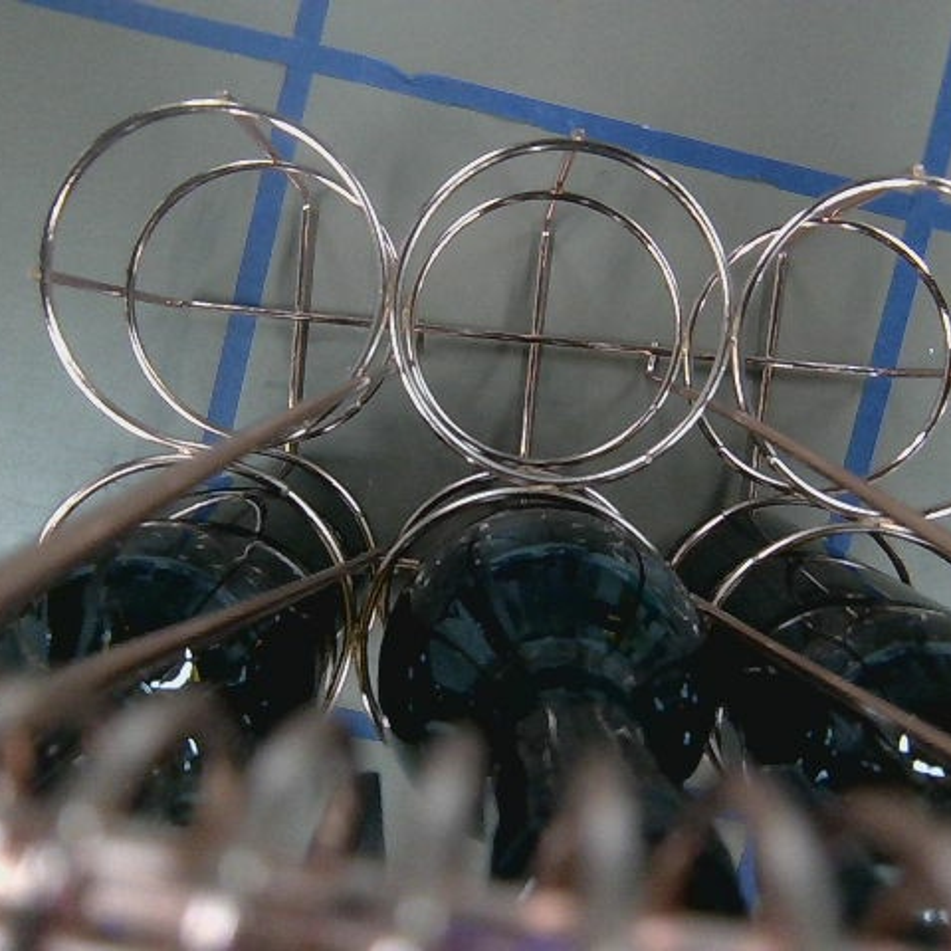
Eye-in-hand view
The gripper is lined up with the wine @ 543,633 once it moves 0.4 centimetres to the left and 2.9 centimetres up.
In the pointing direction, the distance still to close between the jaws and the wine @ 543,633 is 1.1 centimetres.
